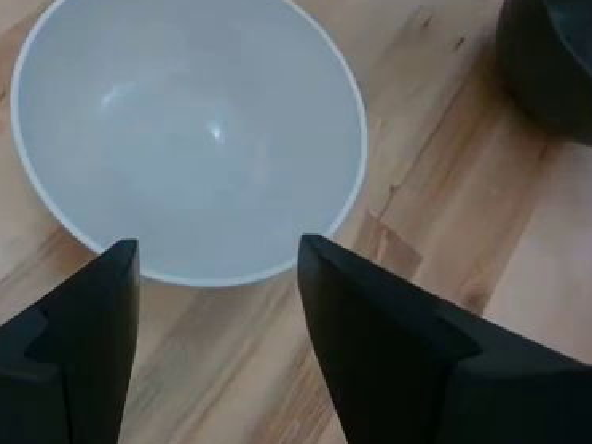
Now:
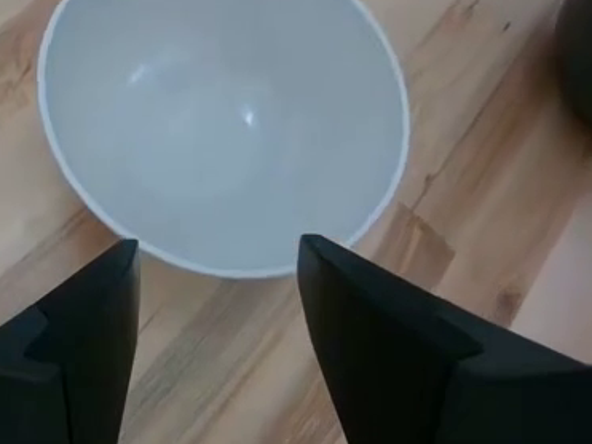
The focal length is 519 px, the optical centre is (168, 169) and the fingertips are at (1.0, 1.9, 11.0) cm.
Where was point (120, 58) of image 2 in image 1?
[91, 80]
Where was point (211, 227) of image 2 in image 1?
[186, 240]
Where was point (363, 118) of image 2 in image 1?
[323, 132]
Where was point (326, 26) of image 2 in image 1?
[284, 47]
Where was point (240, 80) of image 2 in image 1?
[205, 98]
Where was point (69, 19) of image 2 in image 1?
[40, 48]
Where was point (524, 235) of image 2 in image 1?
[486, 238]
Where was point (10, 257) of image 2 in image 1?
out of view
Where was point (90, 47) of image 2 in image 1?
[61, 72]
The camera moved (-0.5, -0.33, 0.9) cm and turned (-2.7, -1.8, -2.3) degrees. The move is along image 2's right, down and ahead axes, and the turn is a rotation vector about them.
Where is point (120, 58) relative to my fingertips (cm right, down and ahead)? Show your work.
Same point in image 1: (91, 80)
Lens distortion: small
Without the rotation = (91, 80) rotated by (2.7, 1.8, 2.3) degrees = (111, 52)
Parallax in x = 111 - 120 = -9 px, too small to triangulate
Estimated depth ~ 25.2 cm
Right of the camera = (x - centre x) * depth / focal length = (120 - 168) * 25.2 / 519 = -2.3 cm
Down from the camera = (y - centre y) * depth / focal length = (58 - 169) * 25.2 / 519 = -5.4 cm
Offset = (right, down, depth) - fingertips = (-2.3, -5.4, 25.2) - (1.0, 1.9, 11.0) = (-3.3, -7.3, 14.2) cm
Between the fingers? no
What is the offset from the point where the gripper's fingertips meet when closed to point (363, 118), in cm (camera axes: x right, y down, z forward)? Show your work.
Same point in image 1: (323, 132)
Lens distortion: small
Without the rotation = (323, 132) rotated by (2.7, 1.8, 2.3) degrees = (344, 114)
Parallax in x = 344 - 363 = -19 px
Pixels from centre = 344 - 168 = 176 px
Depth = (focal length * move right - pixels from centre * move ahead) / parallax = (519 * (-0.5) - 176 * 0.9) / (-19) = (-259.5 - 158.4) / (-19) = -417.9 / (-19) = 22.0 cm
Right of the camera = (x - centre x) * depth / focal length = (363 - 168) * 22.0 / 519 = 8.3 cm
Down from the camera = (y - centre y) * depth / focal length = (118 - 169) * 22.0 / 519 = -2.2 cm
Offset = (right, down, depth) - fingertips = (8.3, -2.2, 22.0) - (1.0, 1.9, 11.0) = (7.3, -4.1, 11.0) cm
Between the fingers? no
